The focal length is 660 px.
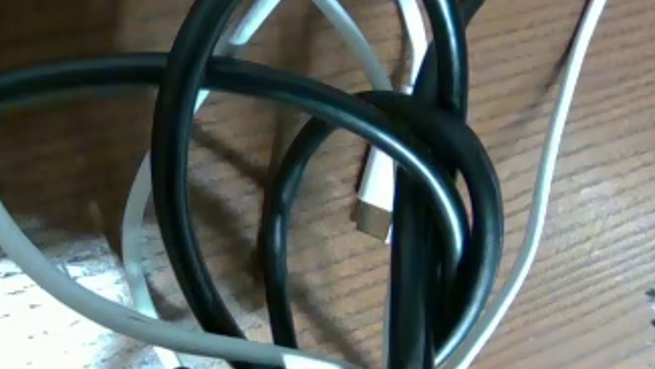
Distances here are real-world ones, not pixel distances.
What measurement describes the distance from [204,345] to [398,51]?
2.90 inches

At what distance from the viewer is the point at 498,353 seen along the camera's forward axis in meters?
0.185

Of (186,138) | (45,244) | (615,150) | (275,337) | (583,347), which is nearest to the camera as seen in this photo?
(186,138)

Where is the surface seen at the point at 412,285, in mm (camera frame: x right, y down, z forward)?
(11, 14, 92)

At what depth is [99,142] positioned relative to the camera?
0.346 feet

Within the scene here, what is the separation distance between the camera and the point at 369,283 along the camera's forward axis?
15.1 cm

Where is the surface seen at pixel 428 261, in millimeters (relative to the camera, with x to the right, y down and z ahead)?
(14, 11, 95)

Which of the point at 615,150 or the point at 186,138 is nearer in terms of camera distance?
the point at 186,138

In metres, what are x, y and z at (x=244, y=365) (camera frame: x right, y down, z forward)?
(-0.011, 0.024, 0.088)

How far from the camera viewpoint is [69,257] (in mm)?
109

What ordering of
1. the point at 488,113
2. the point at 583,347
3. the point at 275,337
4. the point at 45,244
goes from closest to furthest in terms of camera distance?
the point at 45,244 → the point at 275,337 → the point at 488,113 → the point at 583,347

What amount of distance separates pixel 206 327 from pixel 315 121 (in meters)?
0.046

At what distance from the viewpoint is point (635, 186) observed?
19.2cm

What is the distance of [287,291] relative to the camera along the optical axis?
0.131 metres

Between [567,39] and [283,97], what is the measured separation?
0.097 meters

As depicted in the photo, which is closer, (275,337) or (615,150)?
(275,337)

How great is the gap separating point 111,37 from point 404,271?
58 millimetres

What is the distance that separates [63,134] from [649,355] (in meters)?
0.202

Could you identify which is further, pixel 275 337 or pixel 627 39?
pixel 627 39

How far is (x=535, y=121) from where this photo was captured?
6.34 inches

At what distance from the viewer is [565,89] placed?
0.160 meters

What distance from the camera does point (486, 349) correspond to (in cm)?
18.1
